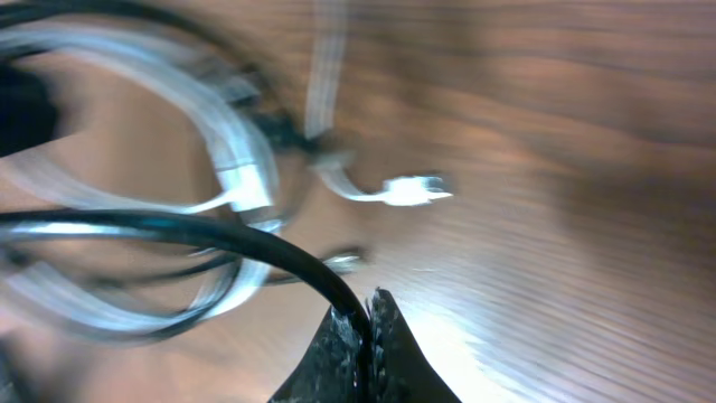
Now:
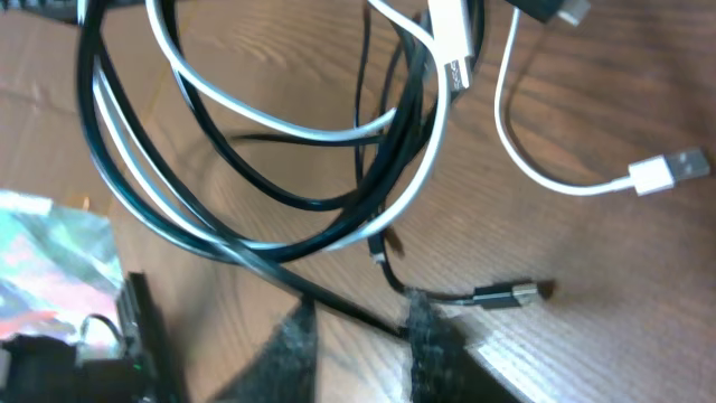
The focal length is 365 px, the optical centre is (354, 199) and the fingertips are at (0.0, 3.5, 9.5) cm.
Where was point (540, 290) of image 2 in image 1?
[355, 255]
